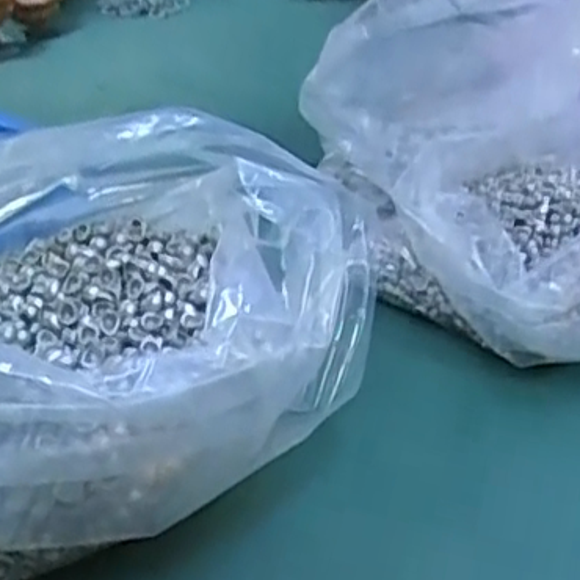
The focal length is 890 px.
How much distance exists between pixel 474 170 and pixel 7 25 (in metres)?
0.762

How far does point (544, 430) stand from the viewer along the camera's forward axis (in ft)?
1.618

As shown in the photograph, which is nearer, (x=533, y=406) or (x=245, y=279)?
(x=245, y=279)

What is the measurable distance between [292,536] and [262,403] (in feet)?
0.223

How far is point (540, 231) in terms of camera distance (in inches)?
20.81

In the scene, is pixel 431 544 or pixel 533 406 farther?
pixel 533 406

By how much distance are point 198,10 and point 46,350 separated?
0.856 meters

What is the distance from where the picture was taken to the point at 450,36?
26.56 inches

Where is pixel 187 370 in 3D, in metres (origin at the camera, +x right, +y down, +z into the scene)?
(-0.046, 0.036, 0.406)

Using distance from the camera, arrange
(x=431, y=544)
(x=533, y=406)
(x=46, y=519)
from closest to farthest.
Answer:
(x=46, y=519) < (x=431, y=544) < (x=533, y=406)

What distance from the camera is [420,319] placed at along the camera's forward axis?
0.584 metres

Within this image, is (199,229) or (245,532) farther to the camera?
(199,229)

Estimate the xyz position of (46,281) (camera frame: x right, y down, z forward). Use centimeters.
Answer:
(-13.2, -0.5, 48.9)

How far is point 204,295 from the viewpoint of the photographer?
45.7cm

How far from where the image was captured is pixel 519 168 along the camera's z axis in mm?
630

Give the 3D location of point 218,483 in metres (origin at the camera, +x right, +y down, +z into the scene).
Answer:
(-0.034, 0.094, 0.436)

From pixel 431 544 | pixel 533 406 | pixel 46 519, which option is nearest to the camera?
pixel 46 519

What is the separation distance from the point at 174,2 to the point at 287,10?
160 millimetres

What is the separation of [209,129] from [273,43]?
0.761 metres

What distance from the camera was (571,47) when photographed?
567 mm

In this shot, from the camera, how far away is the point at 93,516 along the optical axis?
402 millimetres

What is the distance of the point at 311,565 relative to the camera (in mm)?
424

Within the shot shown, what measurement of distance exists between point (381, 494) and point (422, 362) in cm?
10.8
